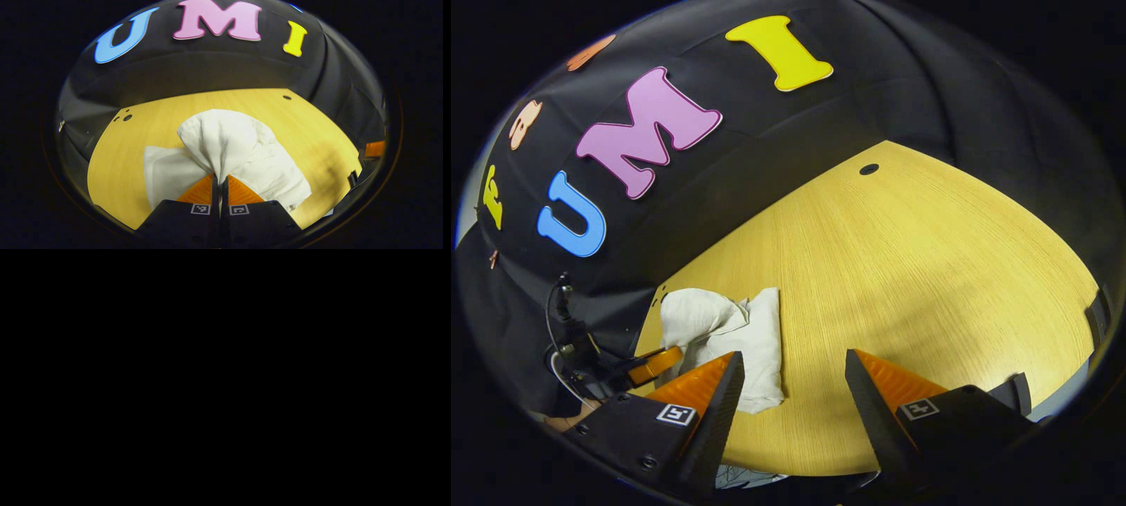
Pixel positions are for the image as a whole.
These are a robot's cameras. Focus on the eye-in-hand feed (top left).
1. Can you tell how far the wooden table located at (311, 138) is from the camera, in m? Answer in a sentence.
The wooden table located at (311, 138) has a depth from the camera of 0.32 m.
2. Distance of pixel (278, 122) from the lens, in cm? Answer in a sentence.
Relative to the camera, pixel (278, 122) sits at a depth of 38 cm.
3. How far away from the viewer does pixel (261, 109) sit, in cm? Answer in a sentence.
From the viewpoint of this photo, pixel (261, 109) is 44 cm away.
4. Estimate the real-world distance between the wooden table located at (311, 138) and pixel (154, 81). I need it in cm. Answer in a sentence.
distance from the wooden table located at (311, 138) to pixel (154, 81) is roughly 72 cm
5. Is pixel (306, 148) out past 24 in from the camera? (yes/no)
No
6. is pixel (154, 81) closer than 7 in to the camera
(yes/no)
No
